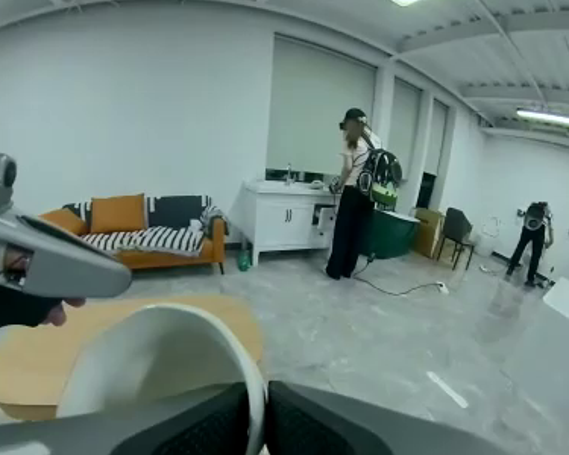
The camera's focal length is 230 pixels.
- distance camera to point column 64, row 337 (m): 0.50
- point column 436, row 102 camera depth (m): 3.32
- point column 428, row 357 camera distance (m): 1.19
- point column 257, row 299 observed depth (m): 1.66
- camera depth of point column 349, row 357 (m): 1.17
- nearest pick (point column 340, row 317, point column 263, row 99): point column 340, row 317
